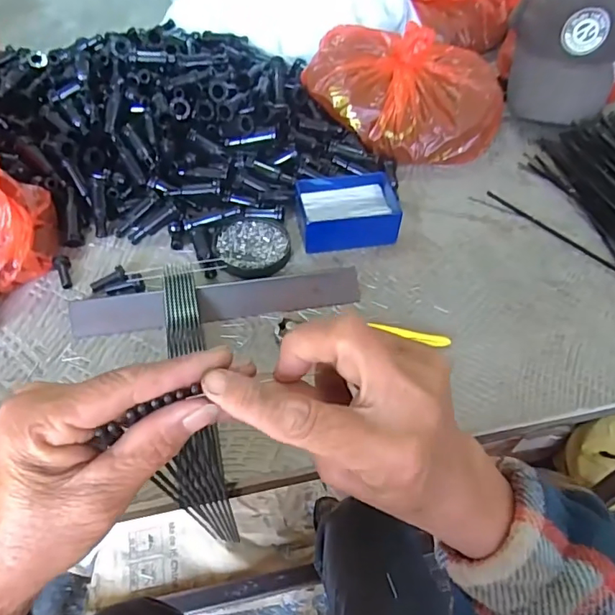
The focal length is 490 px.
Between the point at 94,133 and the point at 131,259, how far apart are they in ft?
0.54

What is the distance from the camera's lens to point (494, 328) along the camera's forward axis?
0.50m

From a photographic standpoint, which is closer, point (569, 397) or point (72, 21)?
point (569, 397)

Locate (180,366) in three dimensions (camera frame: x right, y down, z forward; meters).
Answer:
(-0.051, 0.024, 0.197)

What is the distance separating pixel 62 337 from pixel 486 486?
1.351 ft

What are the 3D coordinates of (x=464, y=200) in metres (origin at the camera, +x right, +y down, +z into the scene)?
(0.204, -0.138, 0.642)

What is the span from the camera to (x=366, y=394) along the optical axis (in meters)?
0.19

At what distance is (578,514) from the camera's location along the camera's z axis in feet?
0.86

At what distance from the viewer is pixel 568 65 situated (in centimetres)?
70.2

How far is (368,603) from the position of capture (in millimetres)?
505

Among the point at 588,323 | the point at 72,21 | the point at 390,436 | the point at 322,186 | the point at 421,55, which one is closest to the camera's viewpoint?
the point at 390,436

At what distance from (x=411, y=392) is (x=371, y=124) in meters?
0.54

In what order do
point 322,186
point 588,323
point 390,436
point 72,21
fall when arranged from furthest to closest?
point 72,21, point 322,186, point 588,323, point 390,436

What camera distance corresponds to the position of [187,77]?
614 millimetres

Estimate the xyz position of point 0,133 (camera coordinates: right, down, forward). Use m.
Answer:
(-0.368, -0.209, 0.593)

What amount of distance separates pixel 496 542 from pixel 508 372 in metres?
0.26

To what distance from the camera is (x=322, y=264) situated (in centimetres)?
56.2

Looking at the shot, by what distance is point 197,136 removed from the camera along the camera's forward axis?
2.000ft

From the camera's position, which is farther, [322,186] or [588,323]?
[322,186]

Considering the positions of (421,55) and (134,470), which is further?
(421,55)

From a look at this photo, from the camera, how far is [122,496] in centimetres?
18.9

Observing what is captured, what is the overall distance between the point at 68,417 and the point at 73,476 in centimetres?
2.3

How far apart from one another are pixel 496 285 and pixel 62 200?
1.616ft
